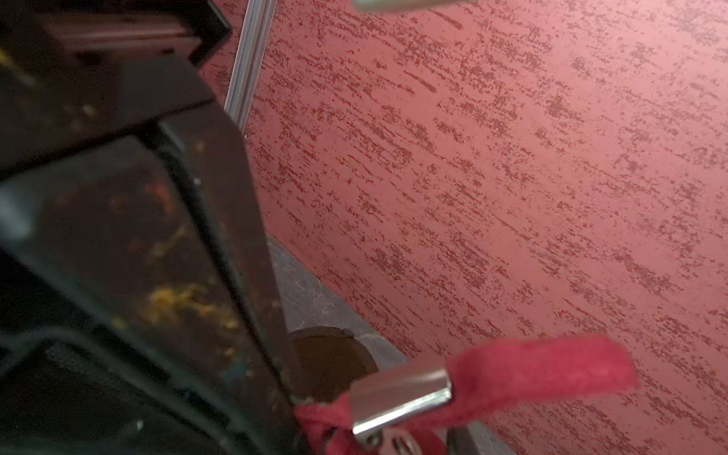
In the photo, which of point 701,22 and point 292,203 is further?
point 292,203

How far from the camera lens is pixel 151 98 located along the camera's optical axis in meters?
0.068

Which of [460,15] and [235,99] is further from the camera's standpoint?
[235,99]

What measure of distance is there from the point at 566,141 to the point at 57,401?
51.1 cm

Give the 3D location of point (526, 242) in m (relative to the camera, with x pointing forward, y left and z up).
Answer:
(0.515, -0.227, -0.018)

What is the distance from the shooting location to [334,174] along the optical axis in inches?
28.38

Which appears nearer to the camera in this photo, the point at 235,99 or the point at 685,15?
the point at 685,15

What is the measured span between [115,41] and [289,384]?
0.227 feet

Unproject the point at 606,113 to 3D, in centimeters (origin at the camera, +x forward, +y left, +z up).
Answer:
(43.2, -29.2, 12.7)

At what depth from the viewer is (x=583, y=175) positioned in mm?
458

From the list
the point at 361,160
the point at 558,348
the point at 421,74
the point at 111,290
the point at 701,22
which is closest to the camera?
the point at 111,290

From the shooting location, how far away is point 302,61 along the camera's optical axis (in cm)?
72.9

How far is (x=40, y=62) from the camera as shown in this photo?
0.187ft

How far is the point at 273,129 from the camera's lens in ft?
2.629

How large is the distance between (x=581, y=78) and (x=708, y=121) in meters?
0.141

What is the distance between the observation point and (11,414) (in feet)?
0.263

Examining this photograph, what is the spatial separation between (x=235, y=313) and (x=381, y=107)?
59.8cm

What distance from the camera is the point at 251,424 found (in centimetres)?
7.3

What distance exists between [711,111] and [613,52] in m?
0.119

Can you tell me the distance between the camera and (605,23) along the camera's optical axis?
0.420 metres

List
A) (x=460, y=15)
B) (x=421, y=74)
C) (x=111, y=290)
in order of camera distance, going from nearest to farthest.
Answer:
(x=111, y=290) → (x=460, y=15) → (x=421, y=74)

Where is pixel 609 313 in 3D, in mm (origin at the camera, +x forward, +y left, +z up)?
(462, -315, -102)

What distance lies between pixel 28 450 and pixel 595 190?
517mm
